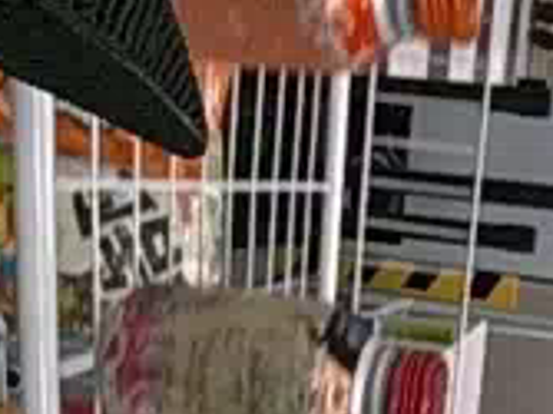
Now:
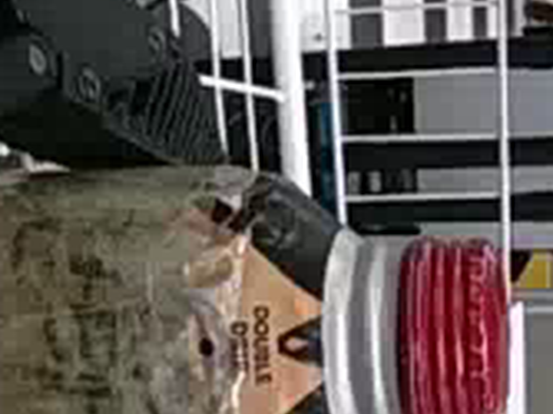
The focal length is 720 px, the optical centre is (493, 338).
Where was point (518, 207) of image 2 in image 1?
[492, 238]
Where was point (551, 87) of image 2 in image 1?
[535, 137]
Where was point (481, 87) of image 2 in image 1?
[471, 125]
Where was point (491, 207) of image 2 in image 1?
[470, 232]
